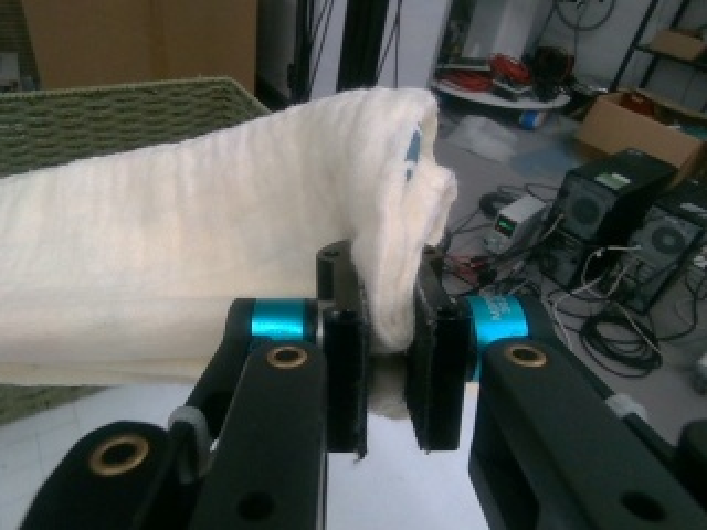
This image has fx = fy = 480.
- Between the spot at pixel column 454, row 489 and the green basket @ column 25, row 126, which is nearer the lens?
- The spot at pixel column 454, row 489.
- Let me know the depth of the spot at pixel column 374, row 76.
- 131.9 cm.
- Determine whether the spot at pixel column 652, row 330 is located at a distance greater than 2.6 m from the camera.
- Nope.
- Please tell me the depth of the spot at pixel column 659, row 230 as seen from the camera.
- 142.1 cm.
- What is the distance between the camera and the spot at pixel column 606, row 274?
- 156.5 cm.
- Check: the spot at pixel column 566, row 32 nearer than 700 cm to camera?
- Yep.
